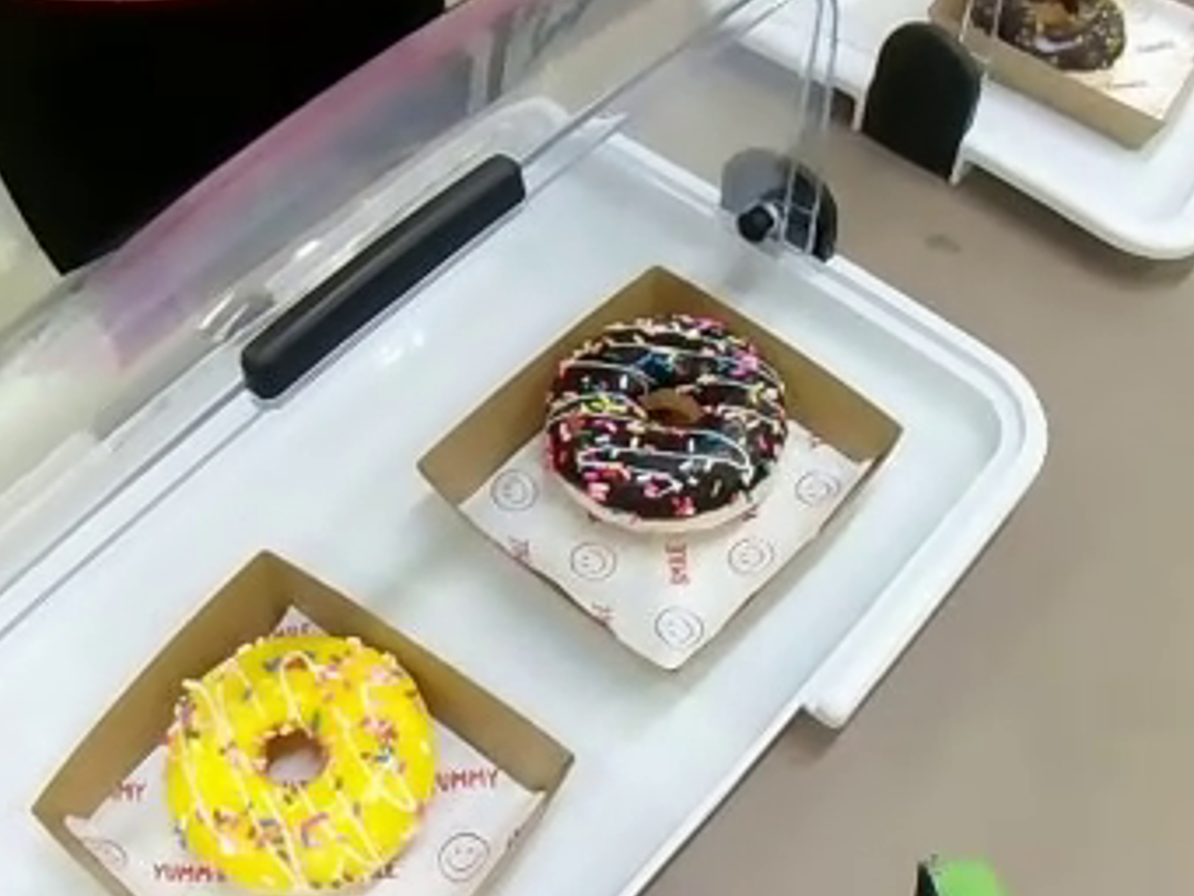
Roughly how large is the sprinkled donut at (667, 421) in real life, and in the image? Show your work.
True span ~ 9.1 cm
Edge pixels: (547, 421), (786, 421)
Span in pixels = 786 - 547 = 239 px
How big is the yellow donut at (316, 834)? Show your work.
True span ~ 9.2 cm
Edge pixels: (169, 764), (435, 764)
Span in pixels = 435 - 169 = 266 px
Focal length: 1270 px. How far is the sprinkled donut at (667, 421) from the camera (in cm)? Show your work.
Depth = focal length * true span / span in pixels = 1270 * 9.1 / 239 = 48.4 cm
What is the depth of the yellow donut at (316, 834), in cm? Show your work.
Depth = focal length * true span / span in pixels = 1270 * 9.2 / 266 = 43.9 cm
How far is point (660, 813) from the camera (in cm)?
42.9
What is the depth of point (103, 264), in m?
0.359
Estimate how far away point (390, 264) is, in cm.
31.3
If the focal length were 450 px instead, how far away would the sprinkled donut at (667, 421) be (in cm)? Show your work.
Depth = focal length * true span / span in pixels = 450 * 9.1 / 239 = 17.1 cm
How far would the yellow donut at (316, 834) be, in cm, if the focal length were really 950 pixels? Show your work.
Depth = focal length * true span / span in pixels = 950 * 9.2 / 266 = 32.9 cm
